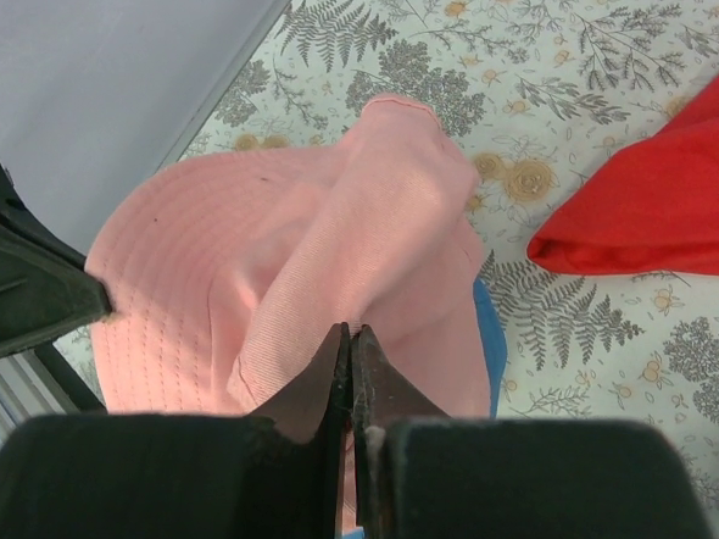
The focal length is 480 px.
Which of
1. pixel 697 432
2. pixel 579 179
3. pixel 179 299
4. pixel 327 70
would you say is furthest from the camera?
pixel 327 70

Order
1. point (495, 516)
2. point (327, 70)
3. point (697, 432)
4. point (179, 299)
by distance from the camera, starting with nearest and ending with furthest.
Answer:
point (495, 516) < point (179, 299) < point (697, 432) < point (327, 70)

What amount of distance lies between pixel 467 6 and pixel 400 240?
17.80 inches

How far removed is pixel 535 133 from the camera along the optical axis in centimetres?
45.5

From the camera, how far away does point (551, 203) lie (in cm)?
43.7

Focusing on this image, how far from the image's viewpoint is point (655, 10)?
443mm

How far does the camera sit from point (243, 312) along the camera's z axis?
184mm

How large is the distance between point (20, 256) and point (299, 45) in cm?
47.2

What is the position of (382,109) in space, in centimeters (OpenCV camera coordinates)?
(0.9, -6.6, 19.6)

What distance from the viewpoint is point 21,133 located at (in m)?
0.501

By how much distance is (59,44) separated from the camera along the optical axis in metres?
0.481

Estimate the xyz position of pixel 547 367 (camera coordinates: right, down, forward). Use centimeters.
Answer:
(16.1, 8.4, 40.9)

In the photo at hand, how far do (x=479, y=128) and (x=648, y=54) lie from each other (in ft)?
0.530

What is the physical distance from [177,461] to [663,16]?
0.558 metres

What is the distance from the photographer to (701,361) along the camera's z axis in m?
0.375

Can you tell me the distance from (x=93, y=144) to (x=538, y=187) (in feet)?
1.668

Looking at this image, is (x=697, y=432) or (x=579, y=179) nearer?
(x=697, y=432)

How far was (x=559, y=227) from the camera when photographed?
0.401 meters

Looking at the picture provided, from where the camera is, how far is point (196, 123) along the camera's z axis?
60.1 cm

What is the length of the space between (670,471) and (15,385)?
0.746 meters

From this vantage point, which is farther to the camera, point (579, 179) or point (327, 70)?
point (327, 70)

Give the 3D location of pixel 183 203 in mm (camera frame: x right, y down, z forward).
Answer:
(-75, -28, 203)

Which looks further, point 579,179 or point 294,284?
point 579,179
